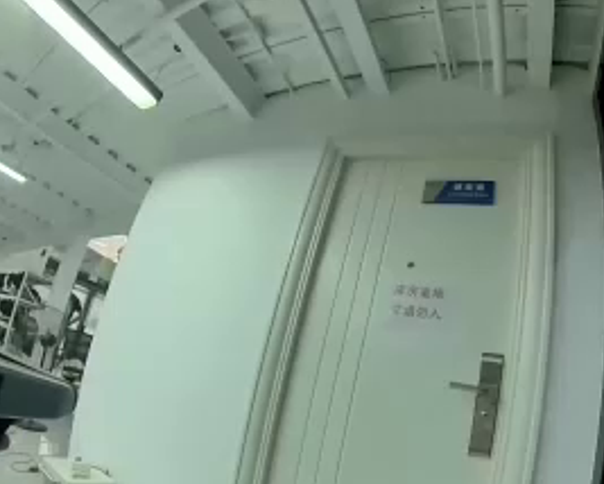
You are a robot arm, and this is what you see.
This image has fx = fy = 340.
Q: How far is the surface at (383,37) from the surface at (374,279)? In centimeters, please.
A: 135.5 cm
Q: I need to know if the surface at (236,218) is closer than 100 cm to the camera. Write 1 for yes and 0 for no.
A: 0
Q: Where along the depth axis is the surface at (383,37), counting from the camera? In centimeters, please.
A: 179.1 cm
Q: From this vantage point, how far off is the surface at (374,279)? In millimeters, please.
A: 1292 mm
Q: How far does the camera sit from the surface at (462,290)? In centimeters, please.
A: 110.9 cm
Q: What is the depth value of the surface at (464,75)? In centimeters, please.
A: 169.4 cm
